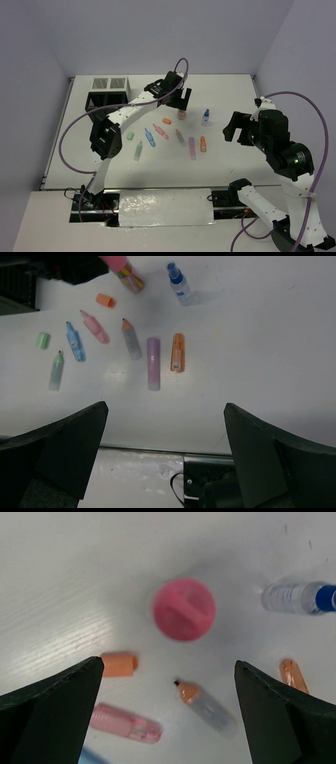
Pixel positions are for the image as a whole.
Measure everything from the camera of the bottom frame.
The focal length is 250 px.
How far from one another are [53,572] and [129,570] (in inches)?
3.11

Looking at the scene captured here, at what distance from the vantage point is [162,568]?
0.27m

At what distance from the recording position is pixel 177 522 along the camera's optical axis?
26.4cm

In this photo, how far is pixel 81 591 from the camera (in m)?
0.27

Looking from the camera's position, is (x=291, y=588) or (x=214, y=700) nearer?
(x=291, y=588)

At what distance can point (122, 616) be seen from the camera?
0.898 feet

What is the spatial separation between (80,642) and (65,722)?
17.7cm

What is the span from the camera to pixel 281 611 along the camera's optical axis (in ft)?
0.85

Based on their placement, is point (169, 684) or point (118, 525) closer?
point (118, 525)

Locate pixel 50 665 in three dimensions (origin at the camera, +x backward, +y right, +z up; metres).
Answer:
(-0.274, -0.129, -0.030)

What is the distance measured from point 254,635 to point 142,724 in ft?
0.56

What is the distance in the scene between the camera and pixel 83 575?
0.863 ft

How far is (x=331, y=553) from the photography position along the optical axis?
0.29 m

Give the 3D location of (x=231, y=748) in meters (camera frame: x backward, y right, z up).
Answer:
(-0.314, 0.082, -0.143)

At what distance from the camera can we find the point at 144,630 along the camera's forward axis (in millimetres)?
278

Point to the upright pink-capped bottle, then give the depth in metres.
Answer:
(184, 609), 0.148 metres

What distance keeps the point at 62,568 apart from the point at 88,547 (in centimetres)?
3.5

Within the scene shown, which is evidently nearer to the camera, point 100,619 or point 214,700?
point 100,619
